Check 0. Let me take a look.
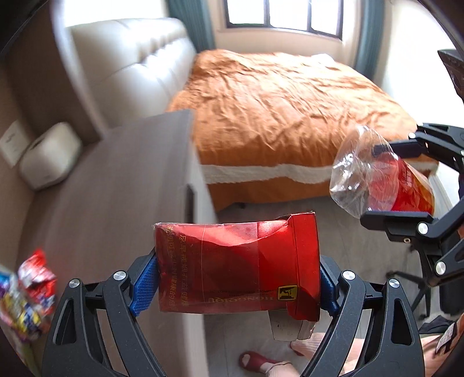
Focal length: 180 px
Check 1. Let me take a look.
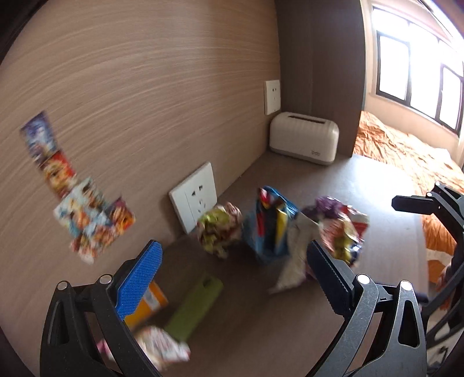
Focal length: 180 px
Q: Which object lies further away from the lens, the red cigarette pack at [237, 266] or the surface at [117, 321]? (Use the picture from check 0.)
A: red cigarette pack at [237, 266]
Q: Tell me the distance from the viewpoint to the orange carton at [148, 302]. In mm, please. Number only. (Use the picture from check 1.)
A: 158
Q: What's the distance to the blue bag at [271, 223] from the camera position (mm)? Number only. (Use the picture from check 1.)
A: 184
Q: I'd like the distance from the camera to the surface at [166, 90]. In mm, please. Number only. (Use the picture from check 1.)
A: 167
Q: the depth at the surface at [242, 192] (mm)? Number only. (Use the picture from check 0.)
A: 839
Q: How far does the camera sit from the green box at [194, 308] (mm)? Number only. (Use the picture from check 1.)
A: 167
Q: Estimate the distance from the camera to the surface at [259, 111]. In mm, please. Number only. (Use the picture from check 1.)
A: 362
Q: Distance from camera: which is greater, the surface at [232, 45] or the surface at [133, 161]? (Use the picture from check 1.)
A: surface at [232, 45]
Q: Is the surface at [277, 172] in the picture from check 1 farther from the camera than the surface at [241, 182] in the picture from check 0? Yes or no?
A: no
